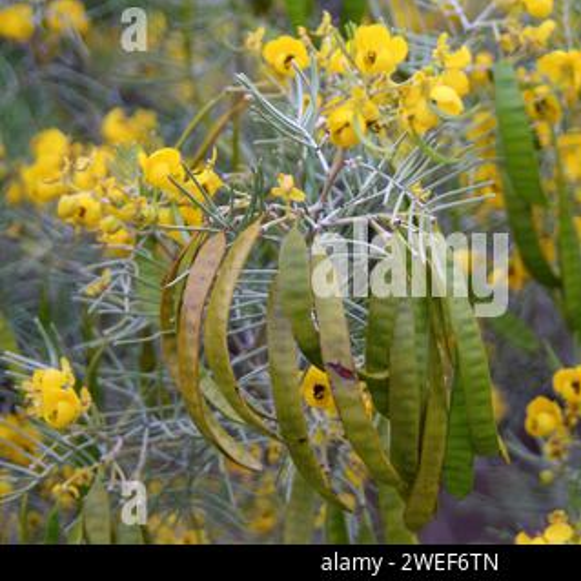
To grasp the yellow blossom in background near (55, 396), the gripper must open about 2 centimeters.
A string stretched from the yellow flower cluster near (374, 82) to the curved seed pod near (192, 350) would measure 10 centimeters.
From the camera's viewpoint, the farther of the curved seed pod near (192, 350) and the yellow blossom in background near (55, 396) is the yellow blossom in background.
The span of the yellow flower cluster near (374, 82) along its longest direction is 7 centimeters.
